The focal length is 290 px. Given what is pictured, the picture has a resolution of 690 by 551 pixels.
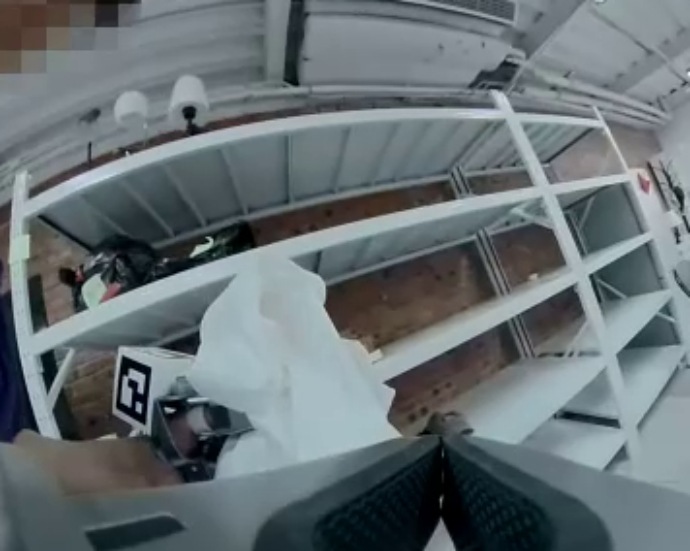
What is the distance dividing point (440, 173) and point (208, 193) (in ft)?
4.136

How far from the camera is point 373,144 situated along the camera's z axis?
121.9cm

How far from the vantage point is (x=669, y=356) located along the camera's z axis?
1079 mm

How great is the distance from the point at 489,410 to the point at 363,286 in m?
0.859

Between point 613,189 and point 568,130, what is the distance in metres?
0.577

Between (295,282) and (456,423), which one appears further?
(456,423)

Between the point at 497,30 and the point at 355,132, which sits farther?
the point at 497,30

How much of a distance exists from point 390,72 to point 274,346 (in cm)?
197.1

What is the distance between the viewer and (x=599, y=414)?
1062 mm

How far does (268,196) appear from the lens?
1401mm

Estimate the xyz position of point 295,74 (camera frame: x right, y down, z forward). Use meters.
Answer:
(-0.369, -1.222, 1.699)

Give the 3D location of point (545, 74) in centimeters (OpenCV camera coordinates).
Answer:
(145.6, -166.4, 170.7)

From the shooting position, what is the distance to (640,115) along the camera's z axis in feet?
7.712

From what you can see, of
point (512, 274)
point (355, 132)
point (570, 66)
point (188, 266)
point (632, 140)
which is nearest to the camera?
point (188, 266)

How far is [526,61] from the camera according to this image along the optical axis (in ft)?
5.378

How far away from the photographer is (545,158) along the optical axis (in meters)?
1.793

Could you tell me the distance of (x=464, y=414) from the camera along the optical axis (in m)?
1.141

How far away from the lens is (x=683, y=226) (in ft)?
6.496

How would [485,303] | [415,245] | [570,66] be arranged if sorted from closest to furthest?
[485,303]
[415,245]
[570,66]

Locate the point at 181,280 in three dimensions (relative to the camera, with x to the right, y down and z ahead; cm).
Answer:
(-45.7, 1.0, 82.6)

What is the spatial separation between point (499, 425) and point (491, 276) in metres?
0.937

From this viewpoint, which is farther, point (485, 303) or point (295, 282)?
point (485, 303)

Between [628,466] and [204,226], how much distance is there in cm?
232.8
